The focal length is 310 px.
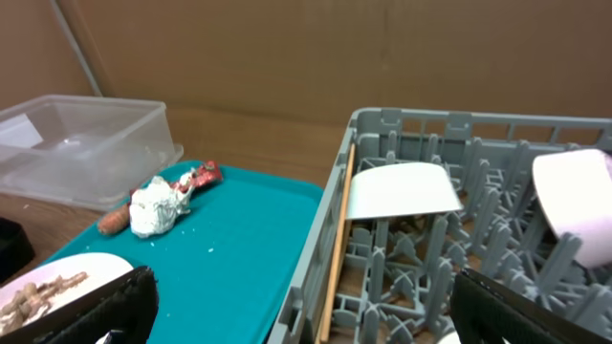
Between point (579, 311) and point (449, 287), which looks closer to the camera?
point (579, 311)

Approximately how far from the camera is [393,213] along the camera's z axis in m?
0.273

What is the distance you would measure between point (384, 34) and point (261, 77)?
0.273 metres

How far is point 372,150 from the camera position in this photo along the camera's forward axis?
0.490 metres

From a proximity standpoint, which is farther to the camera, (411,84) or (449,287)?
(411,84)

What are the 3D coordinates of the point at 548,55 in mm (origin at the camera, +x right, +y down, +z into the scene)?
(368, -172, 461)

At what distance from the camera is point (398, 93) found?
575mm

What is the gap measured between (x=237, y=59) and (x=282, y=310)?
582 mm

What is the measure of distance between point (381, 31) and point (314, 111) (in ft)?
0.685

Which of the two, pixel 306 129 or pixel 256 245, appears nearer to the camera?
pixel 256 245

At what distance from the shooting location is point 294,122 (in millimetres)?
679

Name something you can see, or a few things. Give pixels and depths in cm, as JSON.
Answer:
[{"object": "thin chopstick", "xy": [339, 236], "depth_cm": 31.9}, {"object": "grey rack", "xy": [431, 120], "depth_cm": 44.5}]

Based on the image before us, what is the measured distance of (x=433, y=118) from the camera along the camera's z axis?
1.446ft

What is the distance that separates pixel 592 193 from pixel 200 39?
2.315ft

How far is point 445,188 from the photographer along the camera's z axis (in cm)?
28.6

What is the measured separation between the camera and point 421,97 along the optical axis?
1.852 ft

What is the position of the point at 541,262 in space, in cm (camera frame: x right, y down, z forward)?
(25.3, 9.7, 32.6)

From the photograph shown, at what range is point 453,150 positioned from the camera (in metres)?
0.457
